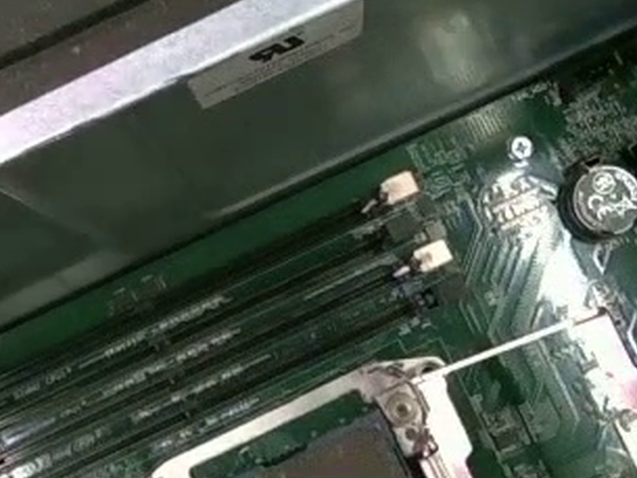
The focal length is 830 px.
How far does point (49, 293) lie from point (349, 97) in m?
0.105

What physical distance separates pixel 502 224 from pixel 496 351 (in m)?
0.037

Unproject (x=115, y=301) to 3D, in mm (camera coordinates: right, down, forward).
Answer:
(-58, 18, 235)

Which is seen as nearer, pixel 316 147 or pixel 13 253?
pixel 13 253

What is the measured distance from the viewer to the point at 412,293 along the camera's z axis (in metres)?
0.235

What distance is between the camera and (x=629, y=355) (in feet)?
0.619

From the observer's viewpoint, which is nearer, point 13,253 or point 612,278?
point 13,253

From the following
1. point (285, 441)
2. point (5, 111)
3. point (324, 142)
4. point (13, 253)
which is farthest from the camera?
point (285, 441)

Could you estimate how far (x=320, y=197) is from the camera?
24.0 cm

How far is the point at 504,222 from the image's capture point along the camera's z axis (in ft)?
0.792

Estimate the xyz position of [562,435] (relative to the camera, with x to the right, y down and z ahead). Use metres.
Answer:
(0.069, 0.056, 0.234)

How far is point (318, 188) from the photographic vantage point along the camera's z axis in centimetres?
24.1

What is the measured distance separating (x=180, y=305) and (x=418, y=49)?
10.5cm

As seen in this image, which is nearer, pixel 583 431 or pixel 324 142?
pixel 324 142

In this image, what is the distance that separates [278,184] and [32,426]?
0.320 feet

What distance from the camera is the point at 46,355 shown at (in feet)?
0.755

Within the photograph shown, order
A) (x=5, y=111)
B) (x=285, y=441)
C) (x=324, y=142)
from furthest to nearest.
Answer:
(x=285, y=441), (x=324, y=142), (x=5, y=111)

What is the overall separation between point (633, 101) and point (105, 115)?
196 mm

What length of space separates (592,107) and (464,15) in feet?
0.334

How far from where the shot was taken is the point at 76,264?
0.214m

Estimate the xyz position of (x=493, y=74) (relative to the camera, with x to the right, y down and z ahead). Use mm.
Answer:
(47, -44, 226)

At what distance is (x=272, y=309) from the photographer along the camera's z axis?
235 millimetres

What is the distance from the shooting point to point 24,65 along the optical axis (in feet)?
0.298
